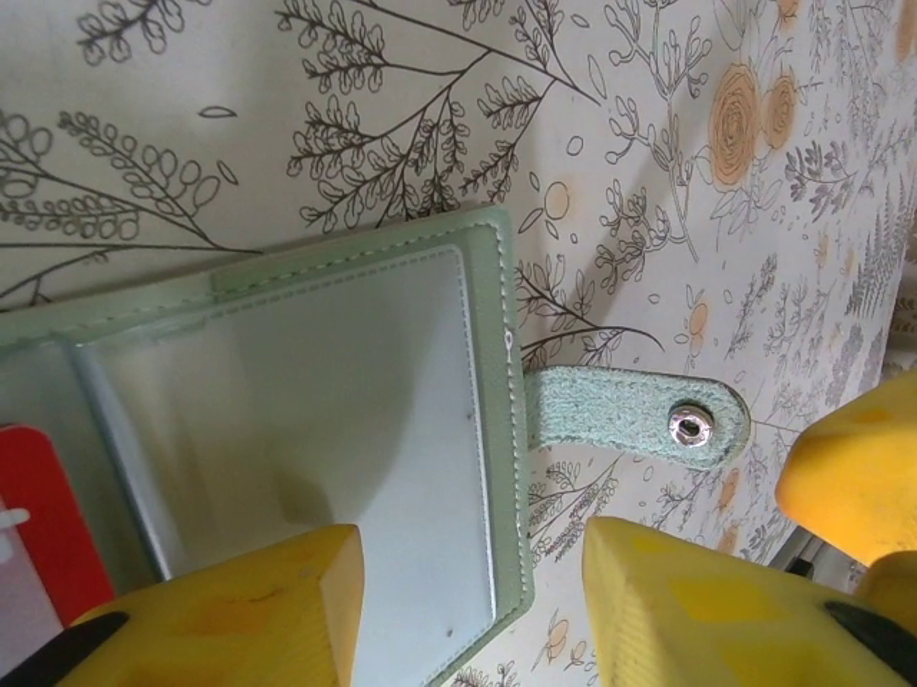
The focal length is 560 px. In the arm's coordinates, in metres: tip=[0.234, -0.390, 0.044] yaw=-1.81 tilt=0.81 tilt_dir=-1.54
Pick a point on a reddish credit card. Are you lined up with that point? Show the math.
Reddish credit card: at (43, 511)
Where the gripper would land if lowered straight down: (402, 506)
Gap right in the image ≈ -0.053 m
Gap up in the image ≈ 0.024 m
Image right, in the arm's axes = (cos(yaw), sin(yaw)) = (cos(-1.81), sin(-1.81)) = (-0.237, -0.972)
Image up, in the arm's axes = (-sin(yaw), cos(yaw)) = (0.972, -0.237)
Move = gap right × image right + gap up × image up = -0.053 × (-0.237, -0.972) + 0.024 × (0.972, -0.237) = (0.036, 0.046) m
Target = tip + move = (0.234, -0.390) + (0.036, 0.046) = (0.270, -0.344) m
Length of the move = √(0.036² + 0.046²) = 0.058 m
Lined up (within 0.02 m)? 0.058 ≥ 0.02, so no
